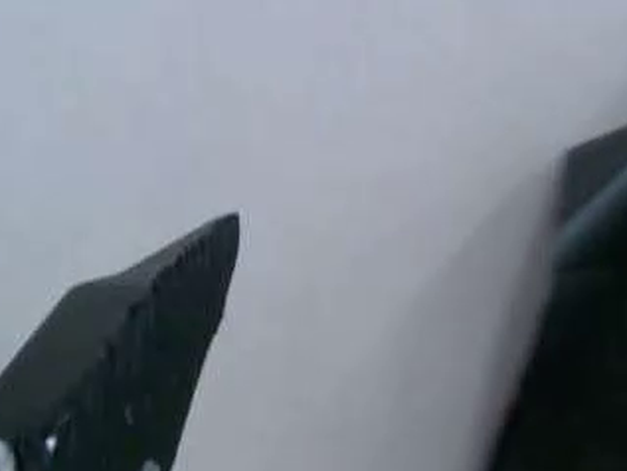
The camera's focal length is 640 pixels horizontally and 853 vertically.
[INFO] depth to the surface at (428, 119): 377 mm
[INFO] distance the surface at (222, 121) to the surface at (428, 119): 120 mm
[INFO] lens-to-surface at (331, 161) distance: 391 mm
